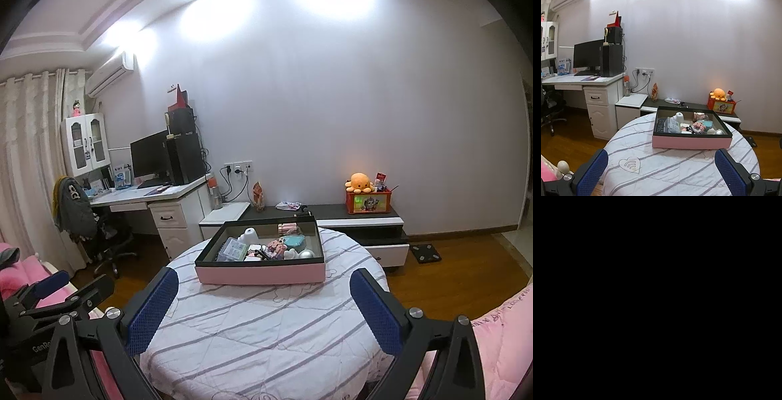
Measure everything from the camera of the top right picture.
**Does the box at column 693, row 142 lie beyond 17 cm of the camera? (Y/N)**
Y

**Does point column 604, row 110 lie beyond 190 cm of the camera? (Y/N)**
N

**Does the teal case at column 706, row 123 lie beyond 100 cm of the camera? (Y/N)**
N

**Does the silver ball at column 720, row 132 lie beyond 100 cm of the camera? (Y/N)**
N

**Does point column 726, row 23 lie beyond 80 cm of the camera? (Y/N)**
Y

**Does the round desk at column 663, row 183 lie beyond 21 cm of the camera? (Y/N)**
Y

